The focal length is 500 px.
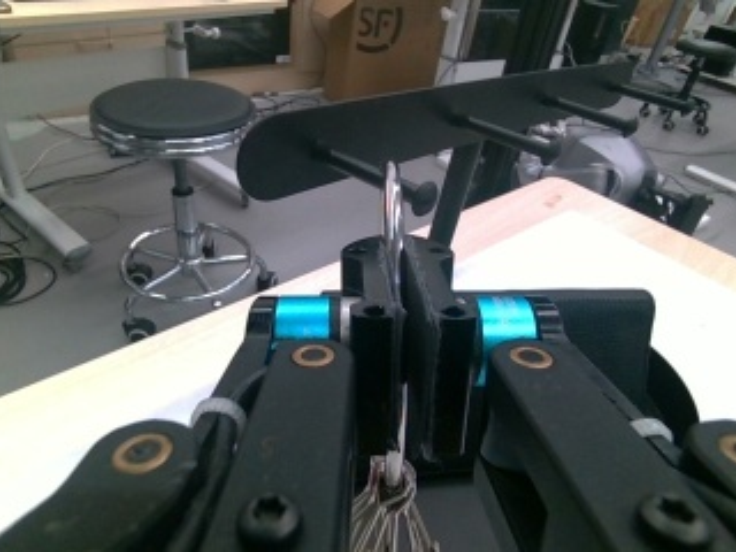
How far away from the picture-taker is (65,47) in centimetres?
137.6

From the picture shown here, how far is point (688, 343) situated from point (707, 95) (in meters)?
4.195

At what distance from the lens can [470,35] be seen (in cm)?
209.4

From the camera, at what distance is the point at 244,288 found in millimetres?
1280

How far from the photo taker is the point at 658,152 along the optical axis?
255.6 cm

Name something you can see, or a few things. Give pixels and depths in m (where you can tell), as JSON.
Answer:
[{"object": "metal key ring", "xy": [392, 212]}, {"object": "peg rack", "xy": [438, 120], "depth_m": 0.177}]

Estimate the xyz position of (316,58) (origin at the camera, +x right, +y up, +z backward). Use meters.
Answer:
(-0.276, 1.152, -2.630)

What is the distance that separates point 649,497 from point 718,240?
228.2 cm

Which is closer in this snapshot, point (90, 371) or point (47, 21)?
point (90, 371)

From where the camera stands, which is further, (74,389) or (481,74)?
(481,74)

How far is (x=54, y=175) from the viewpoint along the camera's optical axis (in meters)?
1.659

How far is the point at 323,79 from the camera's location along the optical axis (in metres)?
2.708

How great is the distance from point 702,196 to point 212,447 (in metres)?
1.972

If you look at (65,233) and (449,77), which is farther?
(449,77)

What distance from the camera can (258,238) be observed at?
1.554m

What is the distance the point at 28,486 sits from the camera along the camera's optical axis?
0.236 meters

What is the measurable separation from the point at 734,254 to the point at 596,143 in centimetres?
63.8

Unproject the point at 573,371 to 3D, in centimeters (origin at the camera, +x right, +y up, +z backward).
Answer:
(2.9, -1.3, -7.1)
